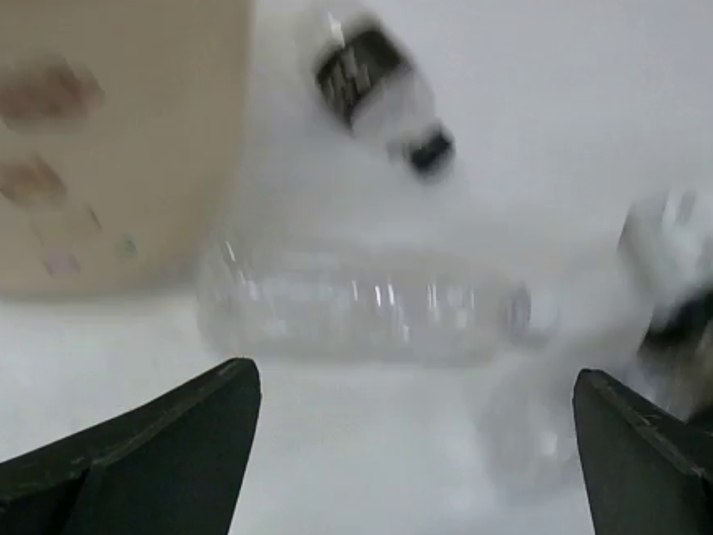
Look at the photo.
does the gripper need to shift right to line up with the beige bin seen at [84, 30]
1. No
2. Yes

1

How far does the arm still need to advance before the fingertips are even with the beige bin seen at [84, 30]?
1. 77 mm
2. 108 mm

2

